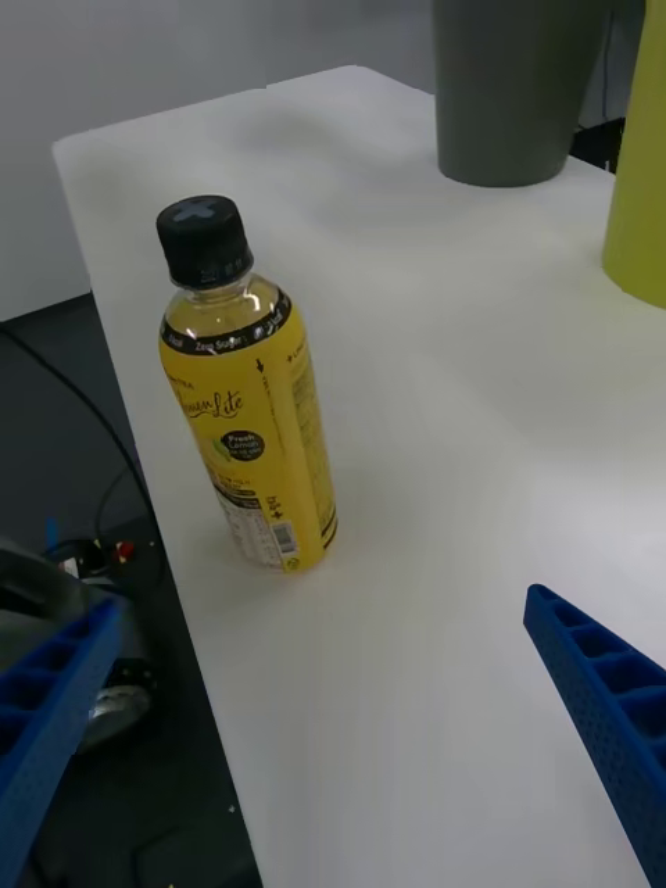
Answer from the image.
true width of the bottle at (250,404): 6 centimeters
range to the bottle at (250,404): 22 centimeters
